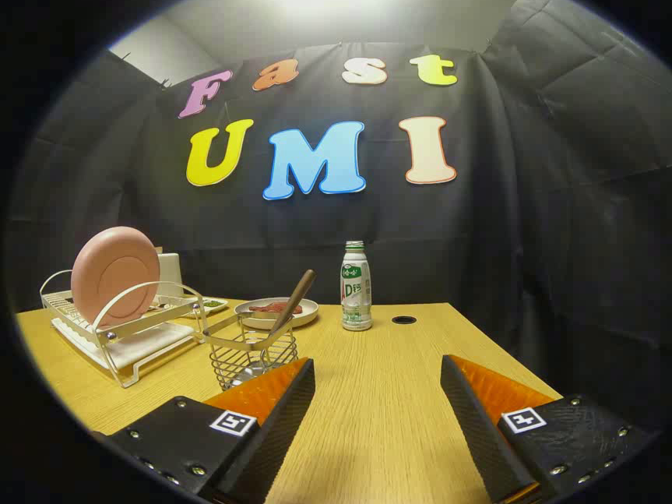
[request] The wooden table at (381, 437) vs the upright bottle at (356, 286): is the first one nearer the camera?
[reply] yes
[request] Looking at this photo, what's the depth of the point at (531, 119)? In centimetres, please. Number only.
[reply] 55.2
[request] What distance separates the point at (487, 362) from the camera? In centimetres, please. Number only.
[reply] 27.9
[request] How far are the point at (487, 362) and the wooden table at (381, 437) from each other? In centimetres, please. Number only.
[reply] 20.8
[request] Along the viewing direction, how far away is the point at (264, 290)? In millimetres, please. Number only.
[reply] 810
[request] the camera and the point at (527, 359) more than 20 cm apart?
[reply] yes
